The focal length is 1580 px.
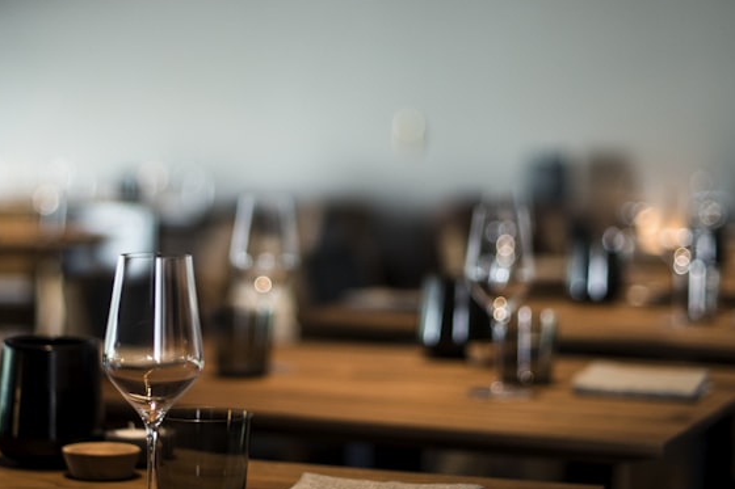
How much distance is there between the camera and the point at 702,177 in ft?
31.3

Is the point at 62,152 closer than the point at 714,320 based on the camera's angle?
No

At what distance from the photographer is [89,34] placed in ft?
35.2

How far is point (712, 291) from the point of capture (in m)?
3.83

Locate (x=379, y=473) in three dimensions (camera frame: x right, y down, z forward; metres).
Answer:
(0.02, 0.28, 1.97)

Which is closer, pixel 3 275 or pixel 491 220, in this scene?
pixel 491 220

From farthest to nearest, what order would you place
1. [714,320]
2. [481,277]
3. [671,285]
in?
[671,285] → [714,320] → [481,277]

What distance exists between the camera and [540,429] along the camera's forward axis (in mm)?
2351

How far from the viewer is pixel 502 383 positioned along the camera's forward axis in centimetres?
281

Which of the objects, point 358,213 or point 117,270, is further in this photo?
point 358,213

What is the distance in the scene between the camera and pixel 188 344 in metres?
1.57

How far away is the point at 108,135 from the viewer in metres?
10.7

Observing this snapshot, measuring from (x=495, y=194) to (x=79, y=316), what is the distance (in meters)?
6.53

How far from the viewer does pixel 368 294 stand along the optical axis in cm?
438

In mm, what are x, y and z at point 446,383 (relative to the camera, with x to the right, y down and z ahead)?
(141, 248, 2836)

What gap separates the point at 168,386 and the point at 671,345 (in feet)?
6.93

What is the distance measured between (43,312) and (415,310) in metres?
5.26

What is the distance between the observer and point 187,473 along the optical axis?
5.41 ft

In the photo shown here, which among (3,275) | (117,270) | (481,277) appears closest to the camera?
(117,270)

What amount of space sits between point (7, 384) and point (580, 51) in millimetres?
8000

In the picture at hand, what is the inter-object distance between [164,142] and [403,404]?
321 inches

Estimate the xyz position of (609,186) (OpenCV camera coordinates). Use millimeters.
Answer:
(1468, -351, 9683)

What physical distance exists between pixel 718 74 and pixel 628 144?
2.20 ft
